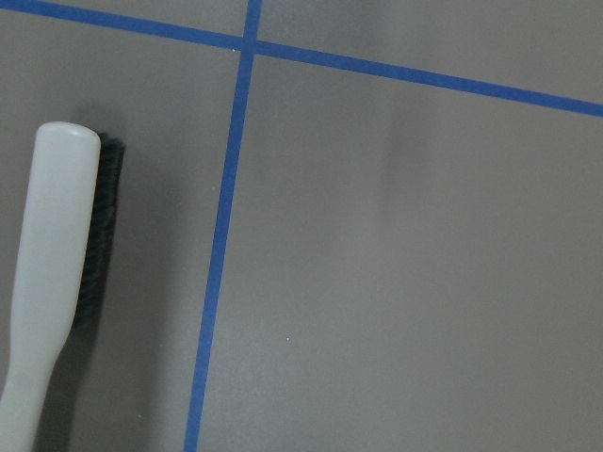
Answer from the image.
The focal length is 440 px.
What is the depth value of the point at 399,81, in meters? 0.33
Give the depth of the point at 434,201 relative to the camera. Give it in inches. 13
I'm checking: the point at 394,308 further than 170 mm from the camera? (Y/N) Y
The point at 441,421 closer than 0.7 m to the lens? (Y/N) Y
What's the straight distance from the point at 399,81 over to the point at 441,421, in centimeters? 27
